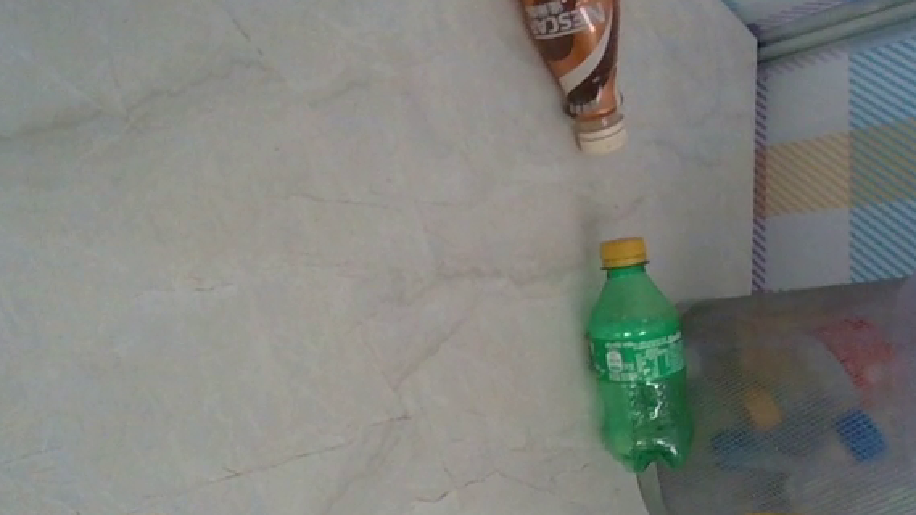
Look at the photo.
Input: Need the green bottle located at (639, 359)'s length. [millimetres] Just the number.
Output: 156
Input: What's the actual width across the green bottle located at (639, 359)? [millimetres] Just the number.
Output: 61
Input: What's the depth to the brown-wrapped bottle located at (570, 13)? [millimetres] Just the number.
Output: 381
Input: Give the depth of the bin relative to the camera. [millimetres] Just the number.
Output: 438
